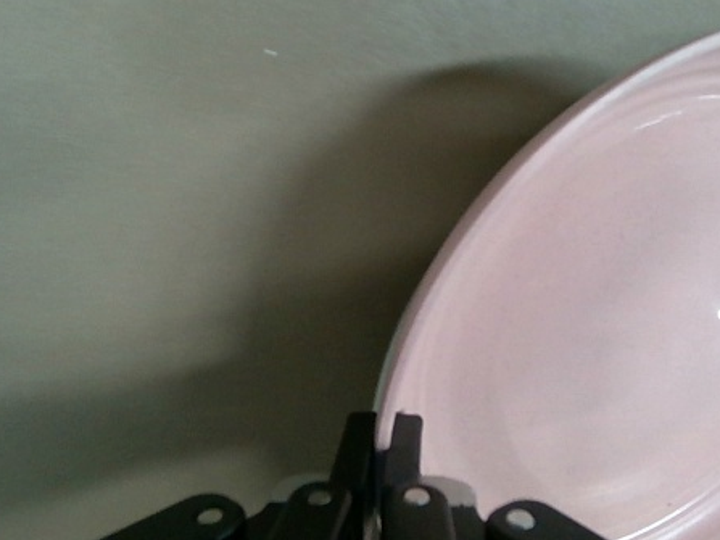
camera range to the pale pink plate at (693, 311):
19.7 cm
